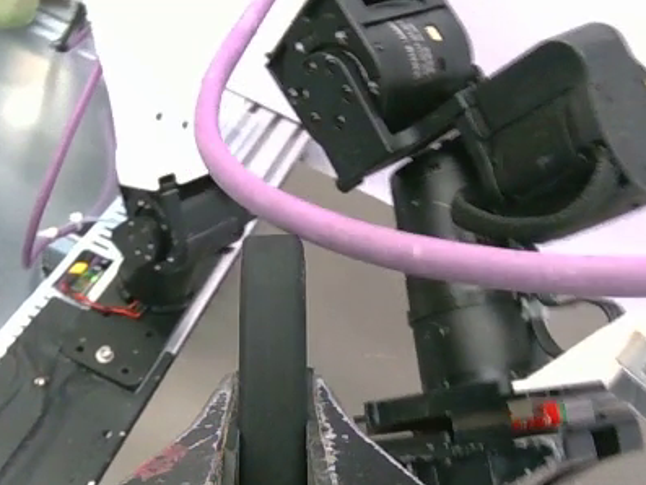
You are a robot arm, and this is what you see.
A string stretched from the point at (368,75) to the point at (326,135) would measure 3cm.
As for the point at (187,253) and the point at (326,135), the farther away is the point at (187,253).
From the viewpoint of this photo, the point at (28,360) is 48cm away.
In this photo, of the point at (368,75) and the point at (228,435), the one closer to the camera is the point at (228,435).
